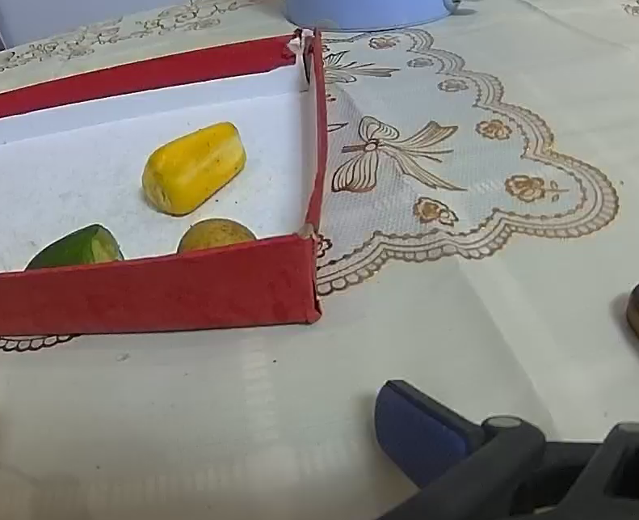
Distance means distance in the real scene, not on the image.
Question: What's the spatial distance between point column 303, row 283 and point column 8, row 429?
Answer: 0.103m.

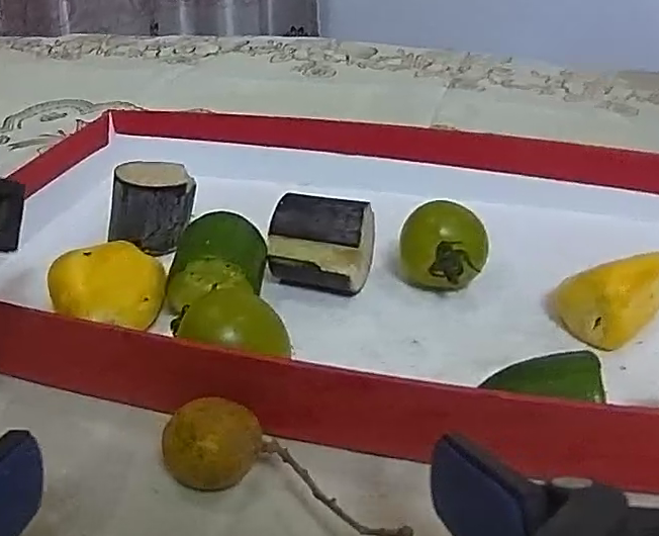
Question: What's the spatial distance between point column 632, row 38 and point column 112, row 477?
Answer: 1.103m.

